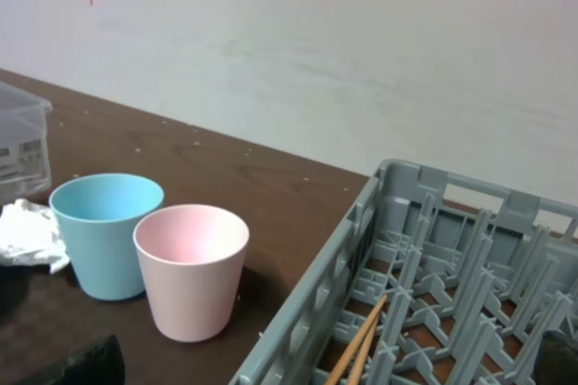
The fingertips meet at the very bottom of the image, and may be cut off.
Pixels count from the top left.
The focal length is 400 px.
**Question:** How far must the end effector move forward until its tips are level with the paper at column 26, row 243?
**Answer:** ~21.6 cm

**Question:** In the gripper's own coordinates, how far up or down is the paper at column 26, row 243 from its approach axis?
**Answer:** Down: 8.1 cm

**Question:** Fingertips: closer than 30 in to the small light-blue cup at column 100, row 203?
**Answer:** Yes

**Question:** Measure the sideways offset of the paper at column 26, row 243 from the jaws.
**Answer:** Left: 25.2 cm

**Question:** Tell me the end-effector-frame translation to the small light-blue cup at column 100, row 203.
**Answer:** Left: 19.1 cm; down: 5.2 cm; forward: 23.1 cm

